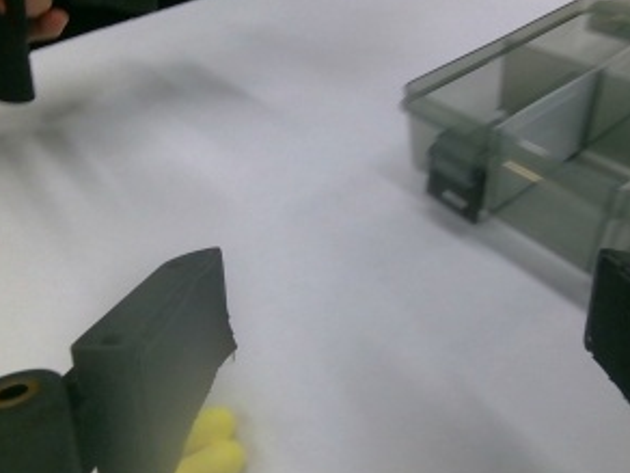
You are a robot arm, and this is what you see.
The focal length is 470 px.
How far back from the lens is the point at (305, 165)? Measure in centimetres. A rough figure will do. 24 cm
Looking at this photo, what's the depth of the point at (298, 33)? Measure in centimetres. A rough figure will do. 36 cm
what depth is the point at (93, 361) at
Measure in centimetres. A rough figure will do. 6 cm
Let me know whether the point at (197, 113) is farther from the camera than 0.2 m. yes
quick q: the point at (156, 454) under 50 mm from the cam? no
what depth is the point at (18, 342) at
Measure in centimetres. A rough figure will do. 19 cm
